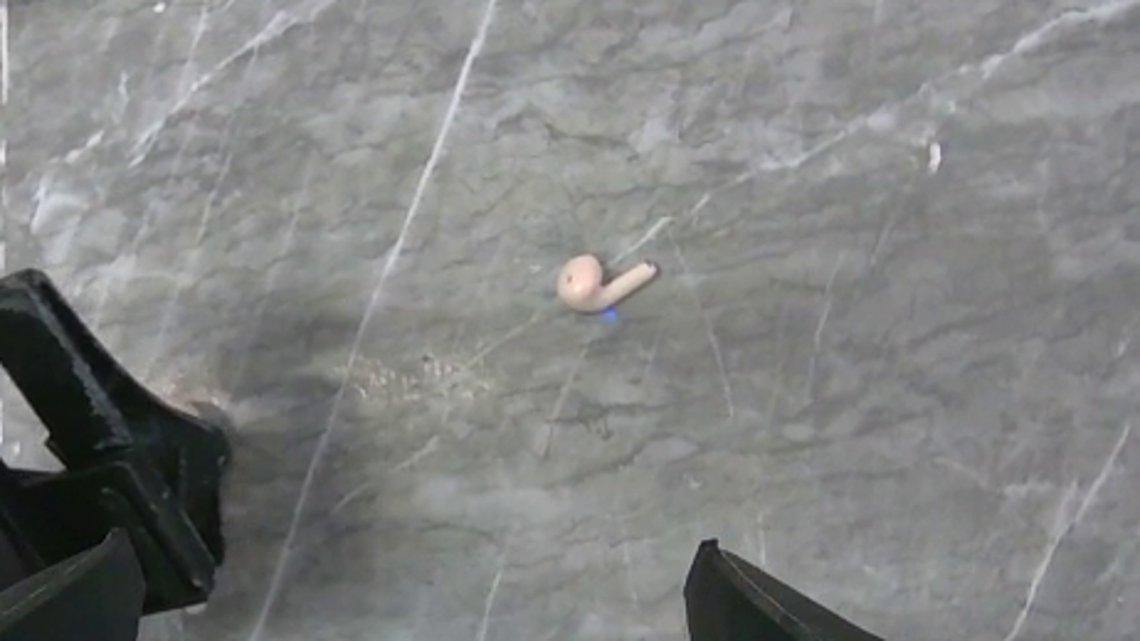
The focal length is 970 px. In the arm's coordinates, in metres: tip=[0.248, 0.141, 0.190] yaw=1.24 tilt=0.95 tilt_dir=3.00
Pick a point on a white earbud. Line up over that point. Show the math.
White earbud: pixel (581, 284)
Going straight down, the gripper lands at: (574, 533)
Error right in the image ≈ 0.005 m
Error up in the image ≈ 0.081 m
Image right, in the arm's axes = (cos(yaw), sin(yaw)) = (cos(1.24), sin(1.24)) = (0.325, 0.946)
Image up, in the arm's axes = (-sin(yaw), cos(yaw)) = (-0.946, 0.325)
Move = error right × image right + error up × image up = 0.005 × (0.325, 0.946) + 0.081 × (-0.946, 0.325) = (-0.075, 0.031) m
Goal = tip + move = (0.248, 0.141) + (-0.075, 0.031) = (0.173, 0.172) m
Distance to move = √((-0.075)² + 0.031²) = 0.081 m
Lined up already (within 0.02 m)? 0.081 ≥ 0.02, so no
